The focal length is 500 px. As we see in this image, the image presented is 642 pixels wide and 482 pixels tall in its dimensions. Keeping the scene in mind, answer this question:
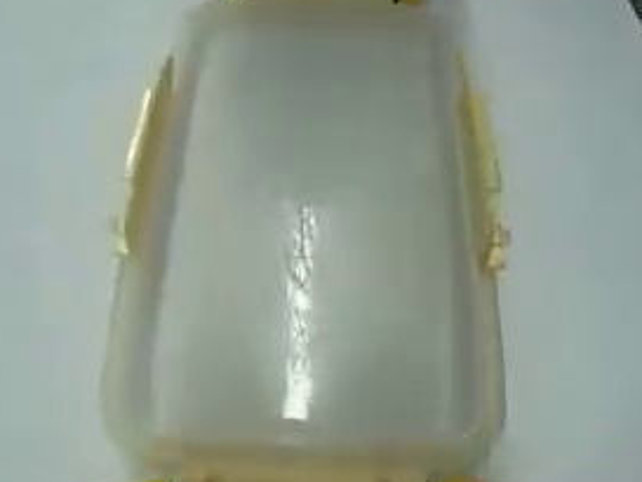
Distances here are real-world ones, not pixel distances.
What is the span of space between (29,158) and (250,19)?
0.106m

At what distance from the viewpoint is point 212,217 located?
150 millimetres

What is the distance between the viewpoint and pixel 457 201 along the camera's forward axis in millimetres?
156

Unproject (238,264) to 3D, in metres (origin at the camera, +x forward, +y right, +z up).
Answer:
(0.146, -0.024, -0.007)

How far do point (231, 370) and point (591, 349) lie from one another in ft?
0.367

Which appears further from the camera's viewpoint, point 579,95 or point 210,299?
point 579,95

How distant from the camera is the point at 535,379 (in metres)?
0.136

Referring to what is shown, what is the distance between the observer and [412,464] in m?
0.118

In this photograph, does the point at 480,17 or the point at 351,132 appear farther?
the point at 480,17

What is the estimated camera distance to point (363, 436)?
0.396 ft

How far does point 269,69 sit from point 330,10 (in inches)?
1.73

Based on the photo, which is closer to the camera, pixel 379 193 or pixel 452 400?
pixel 452 400

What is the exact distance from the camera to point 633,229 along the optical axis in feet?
0.521

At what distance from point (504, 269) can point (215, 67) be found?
0.423 ft

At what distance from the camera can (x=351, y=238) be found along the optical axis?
146 millimetres

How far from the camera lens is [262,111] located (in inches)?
6.50

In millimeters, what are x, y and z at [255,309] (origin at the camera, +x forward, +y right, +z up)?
(142, -19, -20)
